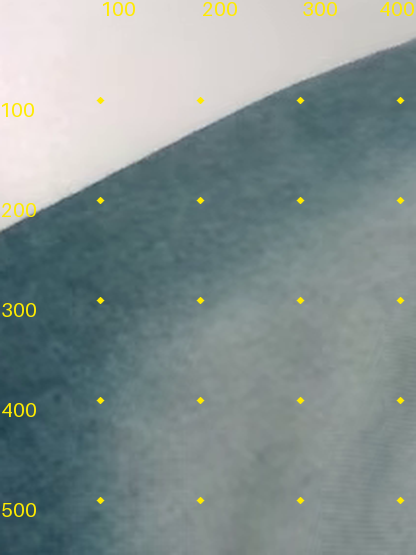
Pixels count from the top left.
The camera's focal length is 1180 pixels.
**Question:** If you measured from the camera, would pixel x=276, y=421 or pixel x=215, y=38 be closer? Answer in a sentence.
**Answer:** Pixel x=276, y=421 is nearer.

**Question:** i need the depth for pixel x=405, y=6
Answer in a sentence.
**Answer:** Pixel x=405, y=6 sits about 34.6cm away.

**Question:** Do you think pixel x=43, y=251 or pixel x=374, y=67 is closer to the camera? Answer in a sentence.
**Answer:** Pixel x=43, y=251 is closer.

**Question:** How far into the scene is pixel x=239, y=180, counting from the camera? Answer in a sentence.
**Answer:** I'd estimate 28.2cm.

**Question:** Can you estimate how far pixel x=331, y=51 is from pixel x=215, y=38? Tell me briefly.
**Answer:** Approximately 3.3cm.

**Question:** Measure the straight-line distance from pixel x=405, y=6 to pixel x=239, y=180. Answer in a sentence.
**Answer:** They're about 9.8cm apart.

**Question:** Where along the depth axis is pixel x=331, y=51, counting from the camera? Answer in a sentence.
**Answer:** That's 32.4cm.

